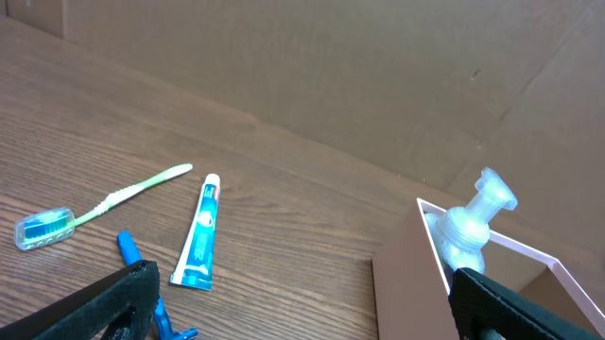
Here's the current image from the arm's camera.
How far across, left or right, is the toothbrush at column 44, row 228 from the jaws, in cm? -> left by 19.9
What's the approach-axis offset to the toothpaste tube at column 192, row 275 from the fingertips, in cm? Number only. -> 12.3
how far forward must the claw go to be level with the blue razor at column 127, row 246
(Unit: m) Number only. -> 0.129
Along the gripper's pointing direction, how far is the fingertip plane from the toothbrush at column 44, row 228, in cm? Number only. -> 12.0
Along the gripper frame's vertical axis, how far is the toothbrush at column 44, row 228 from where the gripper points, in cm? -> down by 7.1
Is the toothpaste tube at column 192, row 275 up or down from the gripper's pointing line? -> down
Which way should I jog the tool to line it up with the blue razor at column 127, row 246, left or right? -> left
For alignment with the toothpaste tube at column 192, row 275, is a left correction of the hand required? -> yes
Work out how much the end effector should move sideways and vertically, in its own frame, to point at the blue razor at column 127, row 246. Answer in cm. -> left by 14.6, down by 9.5
